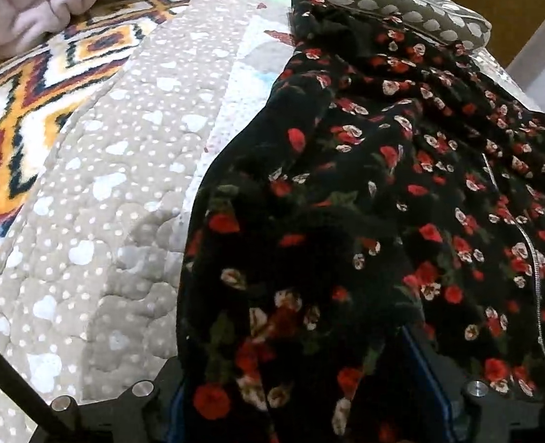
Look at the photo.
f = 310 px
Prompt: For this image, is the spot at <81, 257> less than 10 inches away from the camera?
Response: Yep

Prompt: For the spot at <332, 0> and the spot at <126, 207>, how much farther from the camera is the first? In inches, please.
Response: Approximately 12 inches

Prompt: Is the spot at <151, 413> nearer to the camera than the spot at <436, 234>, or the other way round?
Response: The spot at <151, 413>

